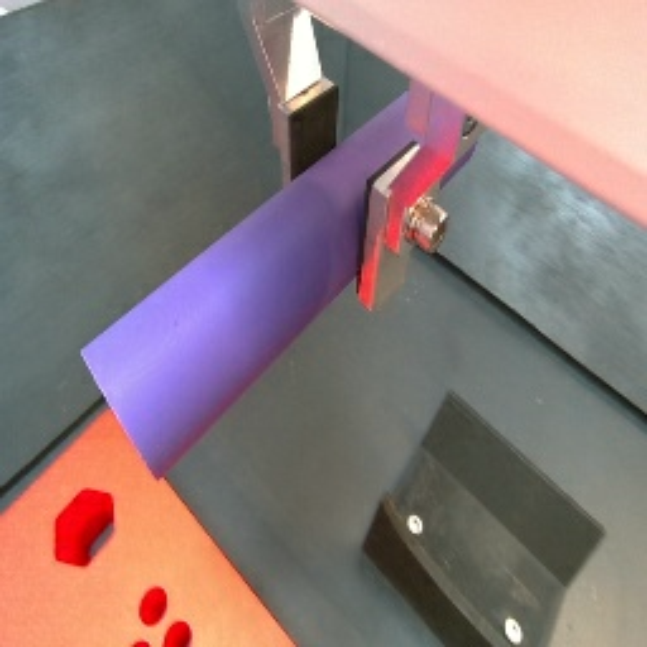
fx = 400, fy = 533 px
How far from the camera would you say the surface at (92,77) is? Give it in cm. Number only.
30.7

Now determine: the surface at (398,425) or the surface at (317,226), which is farther from the camera?
surface at (398,425)

How far back from the lens is the surface at (433,360)? Give it in cm. Number only.
35.9

Give me the range from the camera to the surface at (175,253). Give it in cm. Number only.
34.8

how far the surface at (428,382) from the surface at (398,425)
Give it in cm. Number only.
4.4

How much distance lies between the surface at (92,77) and the surface at (433,360), point to point? Give it in cm. Number only.
33.3

Give me the depth of the surface at (428,382). Give it in cm. Number only.
34.8

